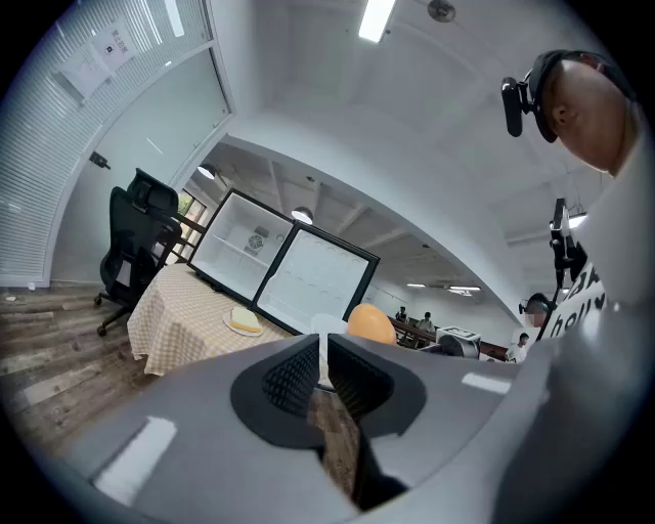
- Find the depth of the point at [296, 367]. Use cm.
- About 7.6cm
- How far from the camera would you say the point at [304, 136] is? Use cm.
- About 158.2cm
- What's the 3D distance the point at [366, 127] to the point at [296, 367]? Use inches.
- About 101.5in
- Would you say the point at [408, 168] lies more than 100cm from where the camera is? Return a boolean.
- True
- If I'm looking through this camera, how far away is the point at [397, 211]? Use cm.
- About 174.0cm
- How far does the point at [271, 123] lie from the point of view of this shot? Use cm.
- About 151.8cm
